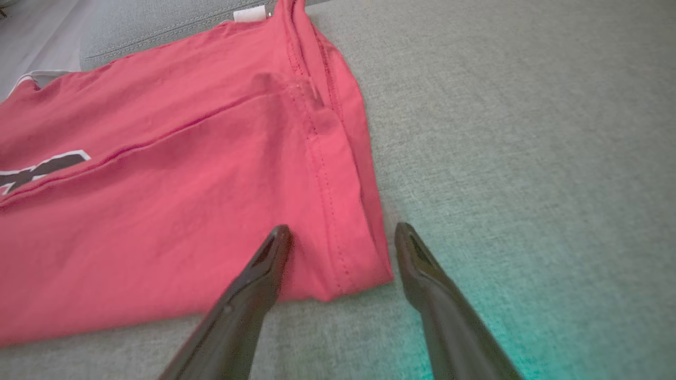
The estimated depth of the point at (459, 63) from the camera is 14.6 cm.
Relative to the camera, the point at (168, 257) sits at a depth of 10.6 cm.
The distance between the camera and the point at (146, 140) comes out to 12.9 cm.
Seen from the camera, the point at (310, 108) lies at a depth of 12.2 cm.
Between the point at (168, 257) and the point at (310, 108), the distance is 8.9 cm.
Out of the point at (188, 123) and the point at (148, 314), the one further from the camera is the point at (188, 123).
